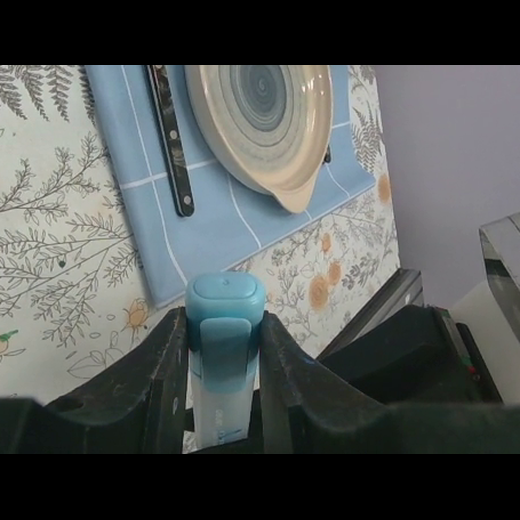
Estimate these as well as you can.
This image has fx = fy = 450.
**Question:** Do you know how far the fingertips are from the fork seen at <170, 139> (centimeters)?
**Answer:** roughly 19.1 cm

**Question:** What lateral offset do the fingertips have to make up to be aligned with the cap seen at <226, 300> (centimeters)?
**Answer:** Roughly 0.1 cm to the right for the cap seen at <226, 300>.

